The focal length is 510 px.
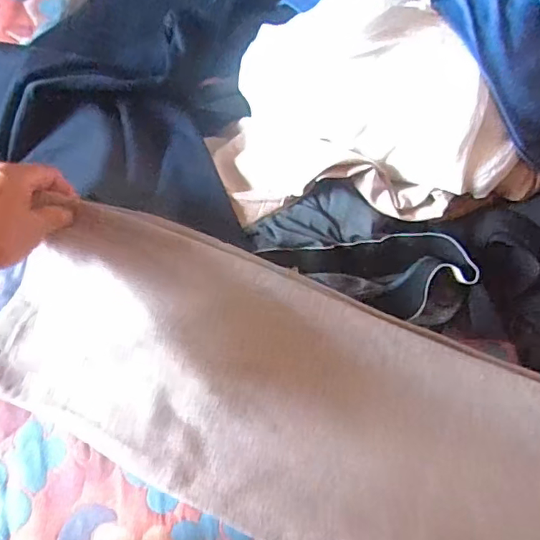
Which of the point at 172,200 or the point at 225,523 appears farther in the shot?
the point at 172,200

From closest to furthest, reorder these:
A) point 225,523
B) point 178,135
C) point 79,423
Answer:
point 225,523
point 79,423
point 178,135

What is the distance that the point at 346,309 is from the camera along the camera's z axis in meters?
0.480

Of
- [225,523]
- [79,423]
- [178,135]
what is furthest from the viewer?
[178,135]

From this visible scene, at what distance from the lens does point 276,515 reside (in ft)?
1.454

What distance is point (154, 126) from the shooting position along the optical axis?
1.779 ft

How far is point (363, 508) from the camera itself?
17.76 inches

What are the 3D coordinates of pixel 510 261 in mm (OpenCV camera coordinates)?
(251, -9, 546)

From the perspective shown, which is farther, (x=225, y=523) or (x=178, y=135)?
(x=178, y=135)

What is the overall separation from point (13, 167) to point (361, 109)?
1.055ft

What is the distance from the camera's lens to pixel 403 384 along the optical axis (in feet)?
1.565

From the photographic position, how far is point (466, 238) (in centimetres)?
57.2

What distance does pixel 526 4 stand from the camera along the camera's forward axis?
495 millimetres

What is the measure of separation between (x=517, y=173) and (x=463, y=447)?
282 millimetres

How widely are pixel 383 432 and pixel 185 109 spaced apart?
0.388 metres

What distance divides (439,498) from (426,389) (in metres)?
0.096

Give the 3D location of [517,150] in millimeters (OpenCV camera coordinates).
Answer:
(247, -119, 528)

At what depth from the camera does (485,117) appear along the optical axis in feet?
1.640

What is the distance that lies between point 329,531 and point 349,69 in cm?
42.9

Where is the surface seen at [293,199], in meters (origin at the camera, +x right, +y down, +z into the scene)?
(0.024, -0.072, 0.530)

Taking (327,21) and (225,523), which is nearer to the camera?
(225,523)

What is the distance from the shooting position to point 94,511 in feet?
1.479

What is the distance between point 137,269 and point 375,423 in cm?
26.4
